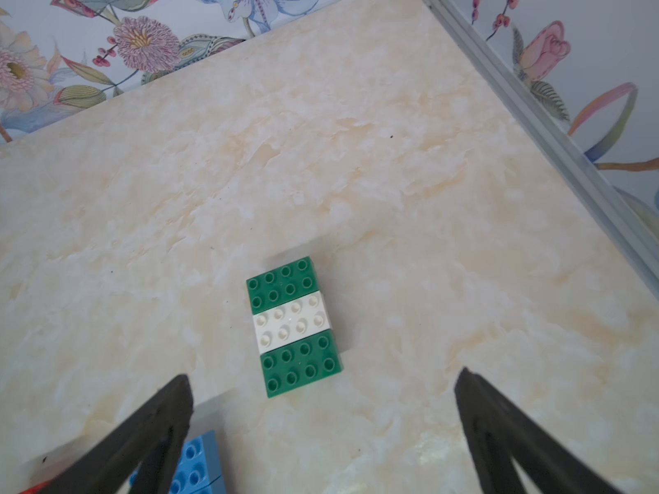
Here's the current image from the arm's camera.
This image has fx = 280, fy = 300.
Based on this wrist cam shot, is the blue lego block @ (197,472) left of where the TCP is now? Yes
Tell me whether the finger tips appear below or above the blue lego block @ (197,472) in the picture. Above
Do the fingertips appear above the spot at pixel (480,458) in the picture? Yes
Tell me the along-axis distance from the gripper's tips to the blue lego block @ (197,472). About 5.2 centimeters
